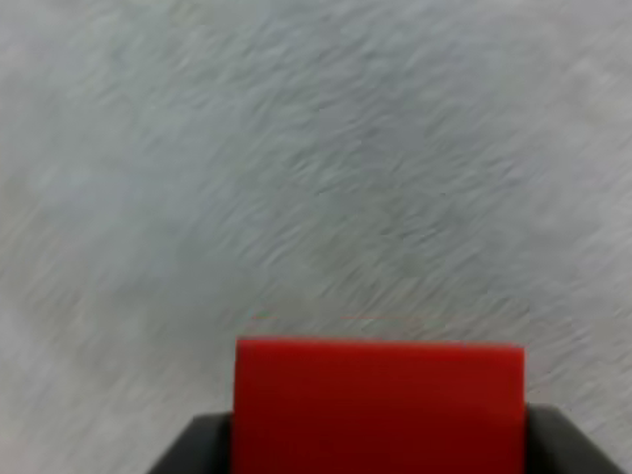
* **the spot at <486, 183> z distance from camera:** 0.305 meters
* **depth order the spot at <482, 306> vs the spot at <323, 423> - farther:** the spot at <482, 306>
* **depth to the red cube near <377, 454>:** 0.109 meters
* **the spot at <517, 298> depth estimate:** 0.296 meters
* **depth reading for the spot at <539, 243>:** 0.300 meters
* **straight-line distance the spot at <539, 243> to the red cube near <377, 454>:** 0.207 meters
